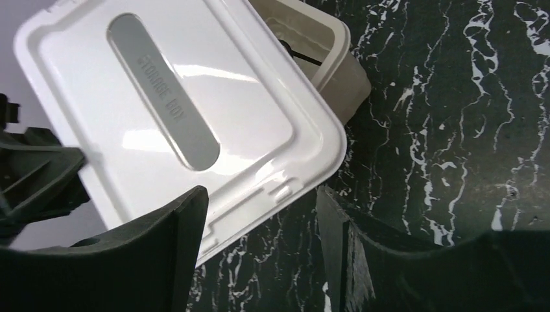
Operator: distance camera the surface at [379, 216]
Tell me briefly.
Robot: Close to 37.6 centimeters.
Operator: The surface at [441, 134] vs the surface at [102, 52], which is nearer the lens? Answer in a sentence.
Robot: The surface at [102, 52] is closer.
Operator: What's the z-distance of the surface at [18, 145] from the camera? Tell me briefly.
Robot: Somewhere near 25.0 centimeters.
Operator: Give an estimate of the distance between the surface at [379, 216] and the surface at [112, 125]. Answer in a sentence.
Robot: They're about 33.0 centimeters apart.
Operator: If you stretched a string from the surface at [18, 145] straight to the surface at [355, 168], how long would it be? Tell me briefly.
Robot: Straight line: 38.3 centimeters.
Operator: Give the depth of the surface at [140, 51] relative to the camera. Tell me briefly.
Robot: Depth: 25.3 centimeters.
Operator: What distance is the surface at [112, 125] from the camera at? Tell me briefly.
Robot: About 25.0 centimeters.
